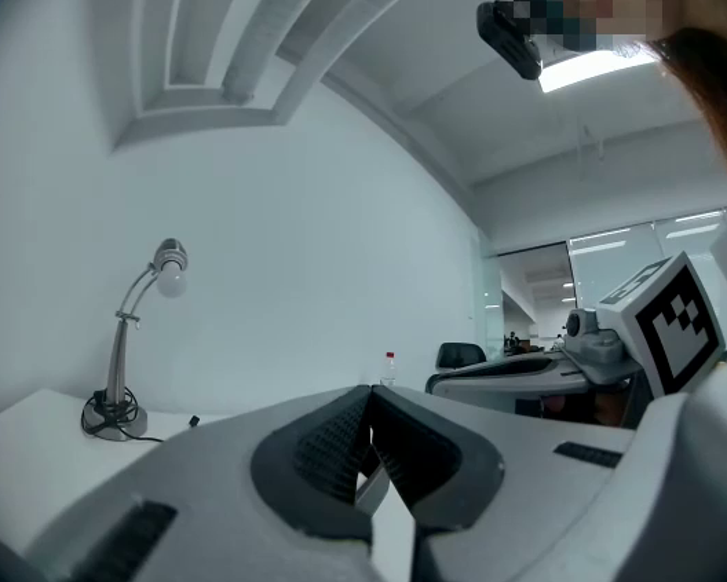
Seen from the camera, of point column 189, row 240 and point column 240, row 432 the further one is point column 189, row 240.
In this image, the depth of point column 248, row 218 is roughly 0.624 metres.
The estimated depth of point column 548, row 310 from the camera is 4.496 metres.
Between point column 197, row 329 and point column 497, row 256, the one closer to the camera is point column 197, row 329.
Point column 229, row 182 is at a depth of 0.582 metres.
